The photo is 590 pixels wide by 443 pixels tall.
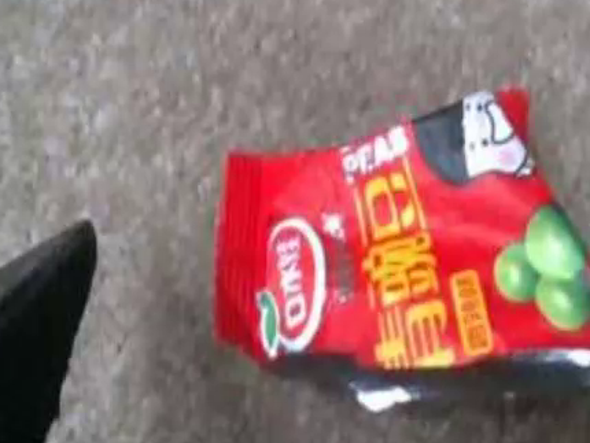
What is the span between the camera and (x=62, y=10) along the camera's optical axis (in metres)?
0.155

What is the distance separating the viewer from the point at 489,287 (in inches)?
4.34

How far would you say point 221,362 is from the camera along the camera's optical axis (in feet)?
0.451

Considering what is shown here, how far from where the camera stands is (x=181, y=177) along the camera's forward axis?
0.476 feet

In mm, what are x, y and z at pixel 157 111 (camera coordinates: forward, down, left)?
(148, -18, 30)

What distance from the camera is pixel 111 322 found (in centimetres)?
14.0

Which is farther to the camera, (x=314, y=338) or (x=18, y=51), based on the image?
(x=18, y=51)

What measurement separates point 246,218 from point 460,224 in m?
0.040

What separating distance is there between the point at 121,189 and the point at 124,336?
0.024 metres

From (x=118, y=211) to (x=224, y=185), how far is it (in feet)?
0.075

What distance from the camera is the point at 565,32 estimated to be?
5.58 inches

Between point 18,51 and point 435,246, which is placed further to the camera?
point 18,51

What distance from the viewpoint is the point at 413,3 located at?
14.7 cm

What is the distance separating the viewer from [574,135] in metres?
0.138

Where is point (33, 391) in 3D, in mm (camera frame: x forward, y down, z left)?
(101, 19, 39)

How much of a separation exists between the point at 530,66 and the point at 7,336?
108 millimetres

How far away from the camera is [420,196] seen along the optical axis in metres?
0.117

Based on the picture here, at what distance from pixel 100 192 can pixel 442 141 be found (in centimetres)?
7.3

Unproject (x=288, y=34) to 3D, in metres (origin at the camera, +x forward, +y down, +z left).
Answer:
(0.149, -0.031, 0.001)

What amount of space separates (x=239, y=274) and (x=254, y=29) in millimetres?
48
